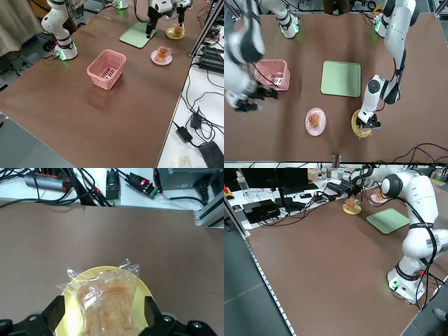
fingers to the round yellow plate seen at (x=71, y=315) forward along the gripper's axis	9.4 centimetres
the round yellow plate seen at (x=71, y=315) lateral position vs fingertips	left by 7.2 centimetres
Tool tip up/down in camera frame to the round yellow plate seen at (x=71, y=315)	down
